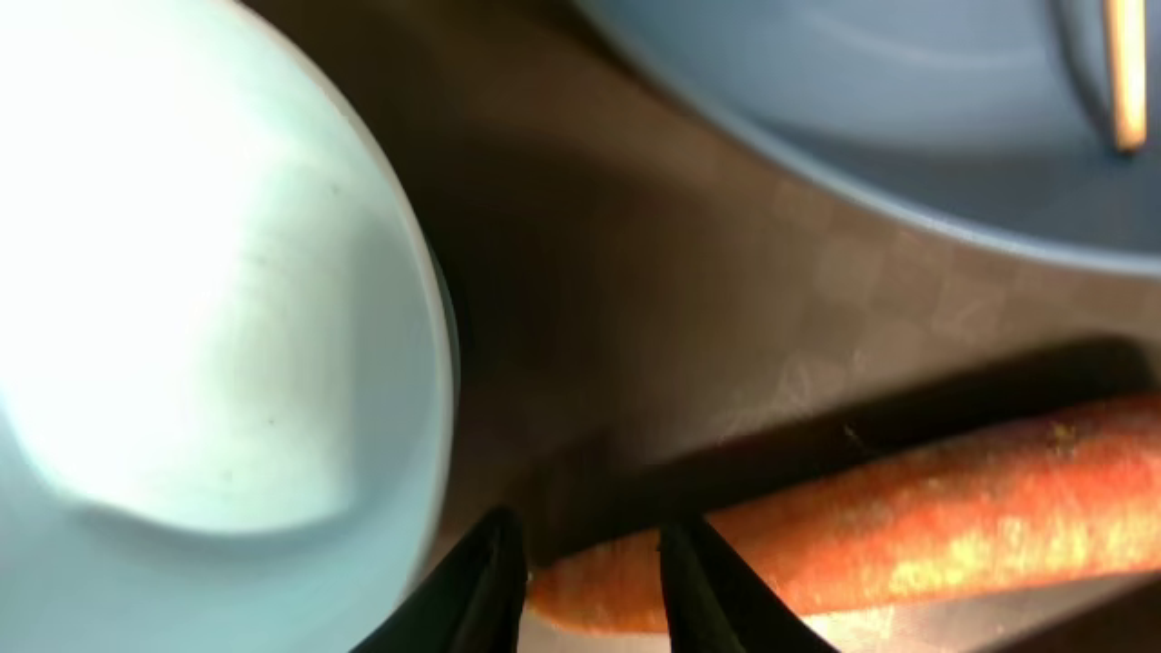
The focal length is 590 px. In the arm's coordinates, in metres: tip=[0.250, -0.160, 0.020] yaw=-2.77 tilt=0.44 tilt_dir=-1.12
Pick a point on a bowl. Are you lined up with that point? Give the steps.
Bowl: at (227, 383)
Going straight down, the gripper lands at: (585, 488)
Error right in the image ≈ -0.072 m
Error up in the image ≈ 0.022 m
Image right, in the arm's axes = (cos(yaw), sin(yaw)) = (cos(-2.77), sin(-2.77)) = (-0.932, -0.363)
Image up, in the arm's axes = (-sin(yaw), cos(yaw)) = (0.363, -0.932)
Move = error right · image right + error up · image up = -0.072 · (-0.932, -0.363) + 0.022 · (0.363, -0.932) = (0.075, 0.006) m
New position = tip + move = (0.250, -0.160) + (0.075, 0.006) = (0.325, -0.154) m
Length of the move = √(0.075² + 0.006²) = 0.075 m
Lined up (within 0.02 m)? 0.075 ≥ 0.02, so no
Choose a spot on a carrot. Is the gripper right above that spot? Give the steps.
Carrot: at (1018, 506)
Going straight down, the gripper lands at: (585, 488)
Error right in the image ≈ 0.070 m
Error up in the image ≈ 0.005 m (as if seen from straight overhead; perspective puts the point's pixel below the landing spot)
Image right, in the arm's axes = (cos(yaw), sin(yaw)) = (cos(-2.77), sin(-2.77)) = (-0.932, -0.363)
Image up, in the arm's axes = (-sin(yaw), cos(yaw)) = (0.363, -0.932)
Move = error right · image right + error up · image up = 0.070 · (-0.932, -0.363) + 0.005 · (0.363, -0.932) = (-0.063, -0.030) m
New position = tip + move = (0.250, -0.160) + (-0.063, -0.030) = (0.187, -0.190) m
Length of the move = √((-0.063)² + (-0.030)²) = 0.070 m
Lined up (within 0.02 m)? 0.070 ≥ 0.02, so no
